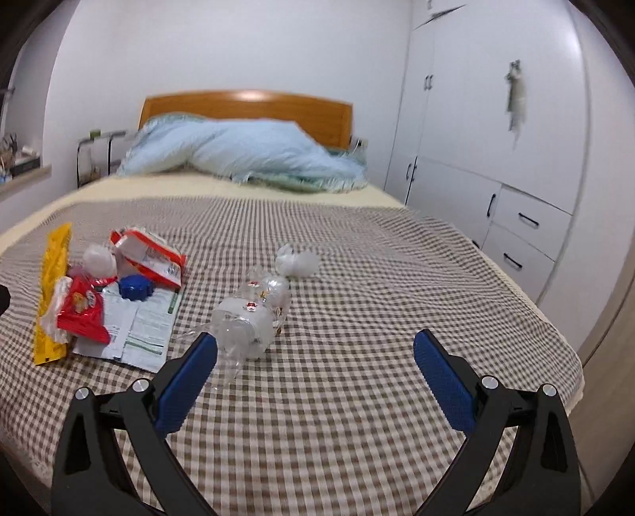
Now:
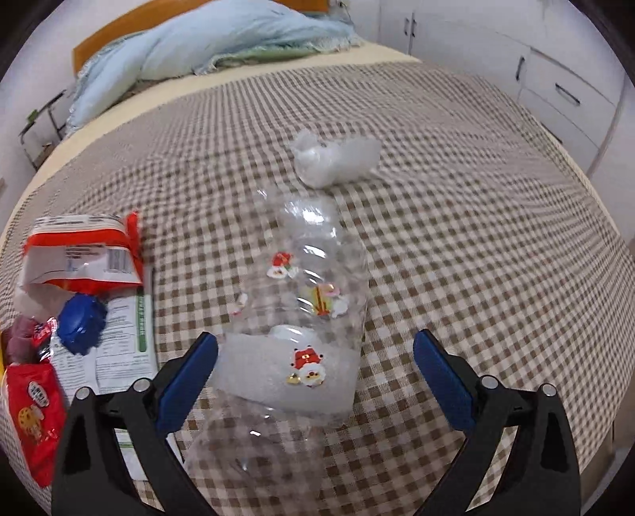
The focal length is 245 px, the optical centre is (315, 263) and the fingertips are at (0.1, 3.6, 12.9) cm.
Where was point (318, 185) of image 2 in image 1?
[283, 274]
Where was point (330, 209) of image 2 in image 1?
[286, 284]
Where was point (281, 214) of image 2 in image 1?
[261, 282]
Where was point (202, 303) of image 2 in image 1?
[208, 307]
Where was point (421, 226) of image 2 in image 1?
[334, 303]
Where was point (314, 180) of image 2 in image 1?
[282, 270]
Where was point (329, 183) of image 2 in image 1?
[289, 274]
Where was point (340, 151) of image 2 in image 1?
[298, 257]
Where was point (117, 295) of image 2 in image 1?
[163, 286]
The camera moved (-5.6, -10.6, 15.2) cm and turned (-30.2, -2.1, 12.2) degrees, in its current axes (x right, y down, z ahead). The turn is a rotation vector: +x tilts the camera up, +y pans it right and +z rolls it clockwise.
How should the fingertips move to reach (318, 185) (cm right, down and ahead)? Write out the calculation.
Match in image 1: (283, 274)
Lens distortion: small
Without the rotation = (283, 274) rotated by (30.2, 2.1, -12.2) degrees = (277, 143)
Parallax in y = 143 - 185 = -42 px
Pixels from centre = 143 - 263 = -120 px
Depth = (focal length · move down - pixels from centre · move ahead) / parallax = (245 · (-10.6) - (-120) · 15.2) / (-42) = (-2597 - (-1824)) / (-42) = -773 / (-42) = 18.4 cm
Right of the camera ≈ 0.2 cm
Down from the camera ≈ -6.0 cm
Offset = (right, down, depth) - fingertips = (0.2, -6.0, 18.4) - (0.1, 3.6, 12.9) = (0.1, -9.6, 5.5) cm
Between the fingers? no
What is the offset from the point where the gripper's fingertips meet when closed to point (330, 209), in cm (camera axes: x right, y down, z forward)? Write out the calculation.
Match in image 1: (286, 284)
Lens distortion: small
Without the rotation = (286, 284) rotated by (30.2, 2.1, -12.2) degrees = (284, 154)
Parallax in y = 154 - 209 = -55 px
Pixels from centre = 154 - 263 = -109 px
Depth = (focal length · move down - pixels from centre · move ahead) / parallax = (245 · (-10.6) - (-109) · 15.2) / (-55) = (-2597 - (-1656.8)) / (-55) = -940.2 / (-55) = 17.1 cm
Right of the camera = (x - centre x) · depth / focal length = (330 - 315) · 17.1 / 245 = 1.0 cm
Down from the camera = (y - centre y) · depth / focal length = (209 - 263) · 17.1 / 245 = -3.8 cm
Offset = (right, down, depth) - fingertips = (1.0, -3.8, 17.1) - (0.1, 3.6, 12.9) = (0.9, -7.4, 4.2) cm
Between the fingers? no
